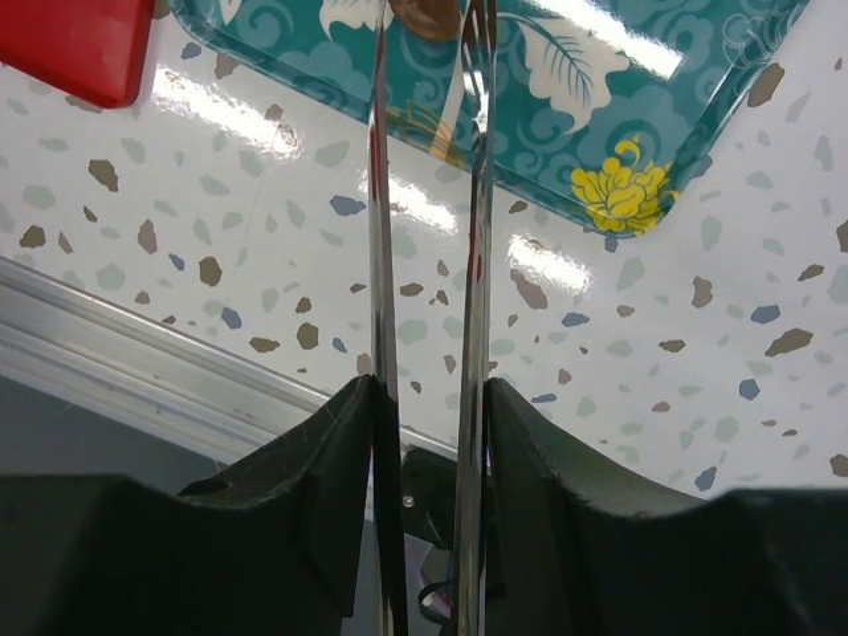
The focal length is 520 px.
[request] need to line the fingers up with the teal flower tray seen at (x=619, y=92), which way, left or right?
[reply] Right
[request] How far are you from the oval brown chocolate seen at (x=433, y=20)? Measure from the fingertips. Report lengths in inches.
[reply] 6.8 in
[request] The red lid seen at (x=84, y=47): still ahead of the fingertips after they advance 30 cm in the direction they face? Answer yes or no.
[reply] No
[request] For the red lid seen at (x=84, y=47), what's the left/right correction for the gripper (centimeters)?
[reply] Left by 18.0 cm
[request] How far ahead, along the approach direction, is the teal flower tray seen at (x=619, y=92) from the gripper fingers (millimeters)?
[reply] 169 mm
